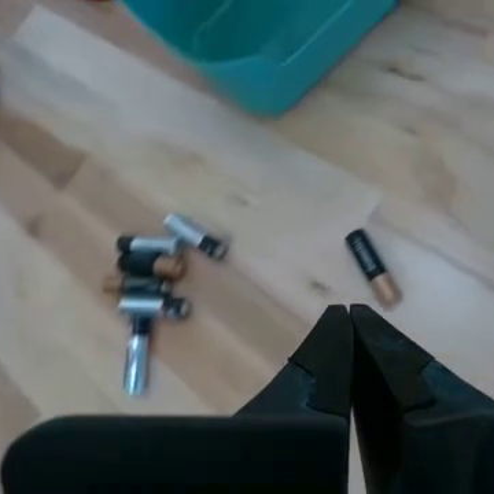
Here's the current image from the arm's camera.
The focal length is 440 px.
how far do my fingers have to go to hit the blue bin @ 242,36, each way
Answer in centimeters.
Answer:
left 5.8, then up 9.3, then forward 29.2
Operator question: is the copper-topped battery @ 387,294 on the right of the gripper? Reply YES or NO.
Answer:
YES
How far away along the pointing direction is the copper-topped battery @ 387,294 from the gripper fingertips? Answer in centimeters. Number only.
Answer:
14.5
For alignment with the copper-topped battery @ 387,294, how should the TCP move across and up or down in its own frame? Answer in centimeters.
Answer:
right 4.1, then down 6.1
